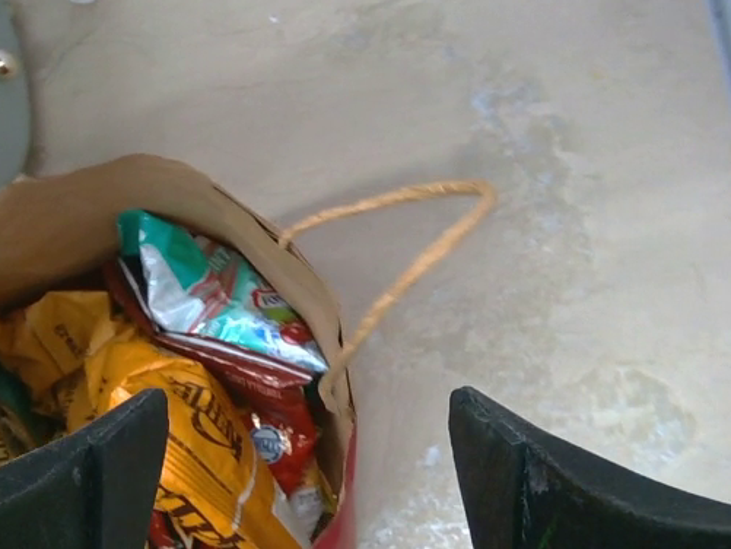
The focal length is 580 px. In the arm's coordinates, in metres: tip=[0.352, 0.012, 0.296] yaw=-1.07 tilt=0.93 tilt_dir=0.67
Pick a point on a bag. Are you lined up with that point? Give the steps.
Bag: pixel (47, 231)
Where the gripper would land if lowered straight down: (395, 367)
Offset right in the image ≈ -0.148 m
Offset up in the image ≈ 0.069 m
Image right, in the arm's axes = (cos(yaw), sin(yaw)) = (cos(-1.07), sin(-1.07)) = (0.480, -0.877)
Image up, in the arm's axes = (-sin(yaw), cos(yaw)) = (0.877, 0.480)
Move = offset right × image right + offset up × image up = -0.148 × (0.480, -0.877) + 0.069 × (0.877, 0.480) = (-0.011, 0.163) m
Goal = tip + move = (0.352, 0.012) + (-0.011, 0.163) = (0.341, 0.175) m
Distance to move = √((-0.011)² + 0.163²) = 0.163 m
Lined up (within 0.02 m)? 0.163 ≥ 0.02, so no
